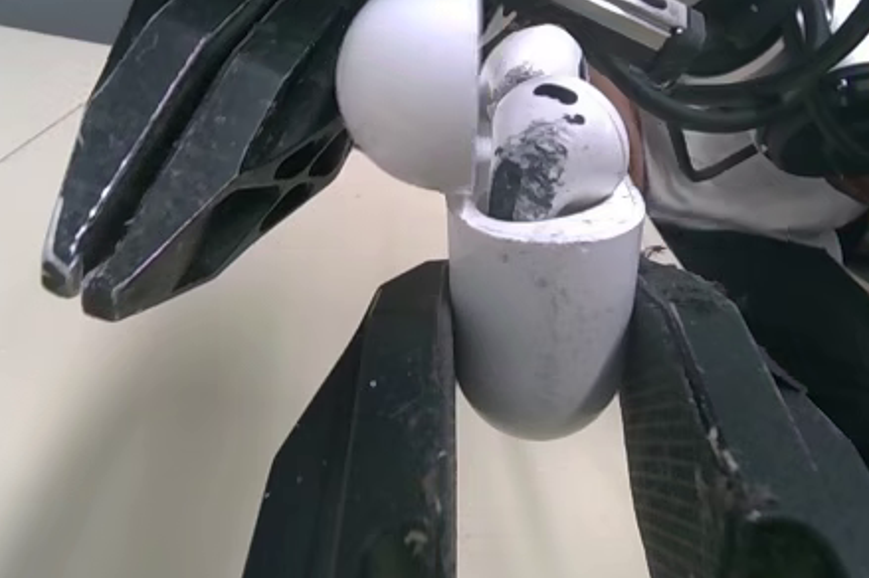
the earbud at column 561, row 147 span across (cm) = 1.4
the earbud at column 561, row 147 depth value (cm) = 8.0
